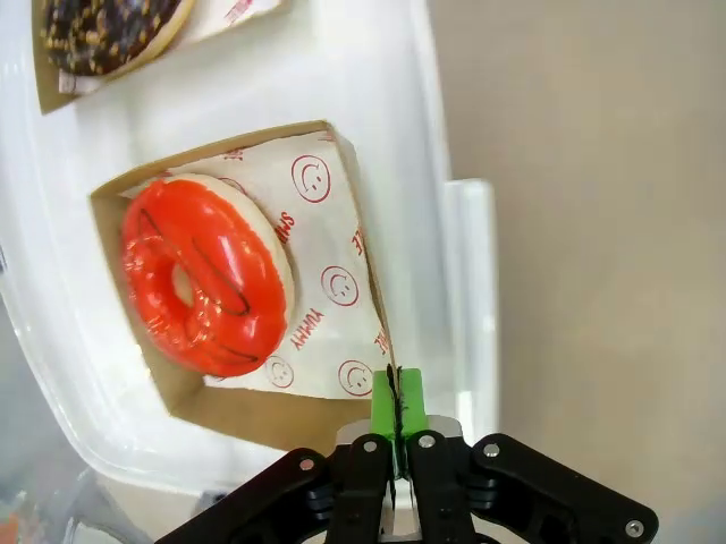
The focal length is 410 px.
the surface at x=524, y=213 depth from viewpoint - 7 inches
Distance (the surface at x=250, y=74, the surface at x=524, y=213) - 5 inches
measured depth of the surface at x=204, y=172 - 7 inches
camera-to-surface at x=558, y=274 distance - 7 inches
